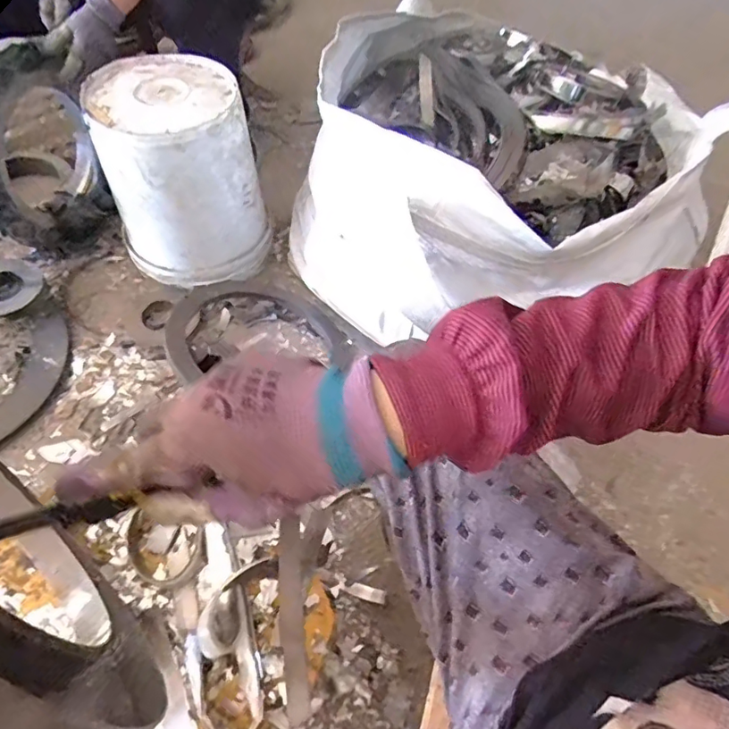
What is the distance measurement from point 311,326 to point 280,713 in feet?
2.411

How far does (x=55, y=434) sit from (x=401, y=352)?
28.95 inches

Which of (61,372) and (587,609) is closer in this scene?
(587,609)

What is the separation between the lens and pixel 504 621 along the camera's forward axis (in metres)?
0.458

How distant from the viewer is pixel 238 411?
240 mm

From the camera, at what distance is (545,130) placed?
83.7 cm

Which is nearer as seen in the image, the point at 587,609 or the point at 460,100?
the point at 587,609

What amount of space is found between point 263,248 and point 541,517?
2.949ft

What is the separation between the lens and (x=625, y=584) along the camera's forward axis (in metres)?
0.448

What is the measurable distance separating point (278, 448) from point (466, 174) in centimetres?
53.1

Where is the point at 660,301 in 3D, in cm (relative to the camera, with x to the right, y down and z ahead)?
(16.0, -3.4, 28.5)

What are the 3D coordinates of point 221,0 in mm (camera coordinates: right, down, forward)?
(-357, -907, 1313)

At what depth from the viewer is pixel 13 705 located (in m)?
0.226

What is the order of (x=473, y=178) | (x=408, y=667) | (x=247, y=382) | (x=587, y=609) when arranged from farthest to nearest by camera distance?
(x=408, y=667), (x=473, y=178), (x=587, y=609), (x=247, y=382)

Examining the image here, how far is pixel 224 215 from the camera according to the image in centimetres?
99.8

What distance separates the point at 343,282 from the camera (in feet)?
3.368

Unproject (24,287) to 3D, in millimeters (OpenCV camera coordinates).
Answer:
(-680, -155, 1054)

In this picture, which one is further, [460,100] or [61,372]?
[61,372]

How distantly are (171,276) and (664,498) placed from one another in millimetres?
1067

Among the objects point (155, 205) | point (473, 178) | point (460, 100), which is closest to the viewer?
point (473, 178)

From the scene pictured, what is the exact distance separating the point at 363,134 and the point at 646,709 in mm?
704

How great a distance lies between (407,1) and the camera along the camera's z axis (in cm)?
115.6

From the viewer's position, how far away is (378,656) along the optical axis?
79.3 cm
